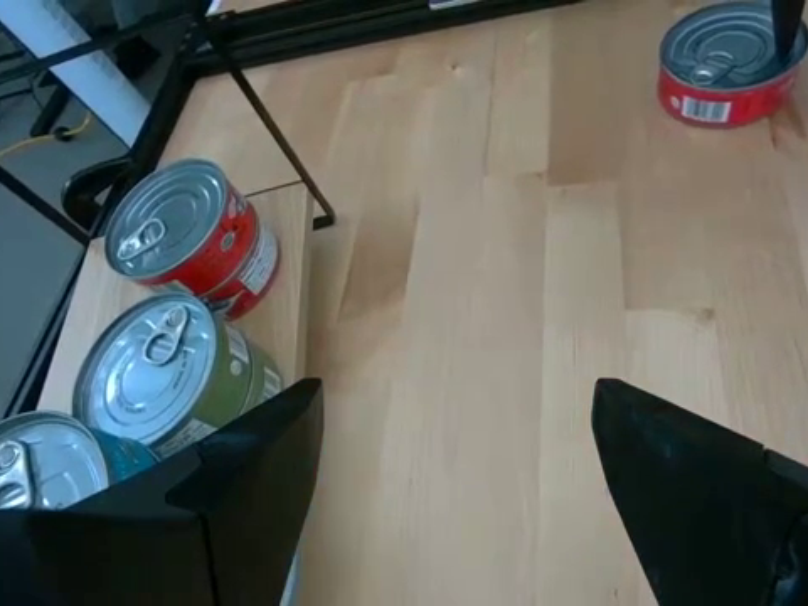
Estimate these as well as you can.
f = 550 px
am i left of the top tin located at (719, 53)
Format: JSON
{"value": true}
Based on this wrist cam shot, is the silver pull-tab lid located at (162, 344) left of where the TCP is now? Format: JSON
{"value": true}
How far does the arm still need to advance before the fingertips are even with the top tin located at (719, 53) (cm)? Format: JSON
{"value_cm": 29.4}
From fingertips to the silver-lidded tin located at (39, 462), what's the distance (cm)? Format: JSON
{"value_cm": 15.9}
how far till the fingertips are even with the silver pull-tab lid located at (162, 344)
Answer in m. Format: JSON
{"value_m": 0.155}
